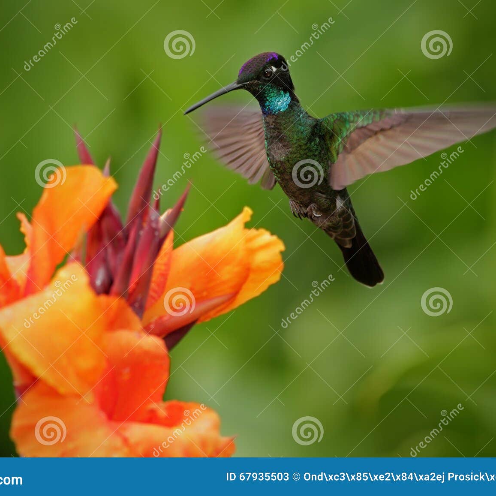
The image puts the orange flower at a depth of thirty-four centimetres.
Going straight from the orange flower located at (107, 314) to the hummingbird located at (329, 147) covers sixteen centimetres.
